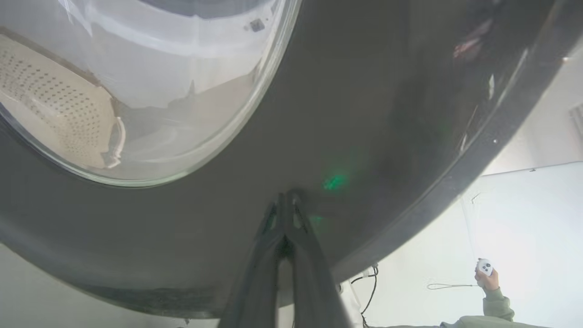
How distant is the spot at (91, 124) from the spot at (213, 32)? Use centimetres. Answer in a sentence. The distance of the spot at (213, 32) from the spot at (91, 124) is about 31.0 centimetres.
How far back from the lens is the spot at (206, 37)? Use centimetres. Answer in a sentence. From the viewpoint of this photo, the spot at (206, 37) is 41.3 centimetres away.
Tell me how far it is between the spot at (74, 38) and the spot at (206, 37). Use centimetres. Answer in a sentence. The real-world distance between the spot at (74, 38) and the spot at (206, 37) is approximately 21.4 centimetres.
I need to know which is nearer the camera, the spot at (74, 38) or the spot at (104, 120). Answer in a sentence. The spot at (74, 38) and the spot at (104, 120) differ in depth, and the closer of them is the spot at (74, 38).
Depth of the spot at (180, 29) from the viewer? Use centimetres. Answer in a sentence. The depth of the spot at (180, 29) is 39.6 centimetres.
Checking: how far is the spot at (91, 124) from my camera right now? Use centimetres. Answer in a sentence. The spot at (91, 124) has a depth from the camera of 43.6 centimetres.
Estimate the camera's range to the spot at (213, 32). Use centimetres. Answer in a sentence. Relative to the camera, the spot at (213, 32) sits at a depth of 40.7 centimetres.
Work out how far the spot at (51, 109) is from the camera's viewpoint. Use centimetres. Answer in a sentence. The camera sees the spot at (51, 109) at a depth of 42.2 centimetres.
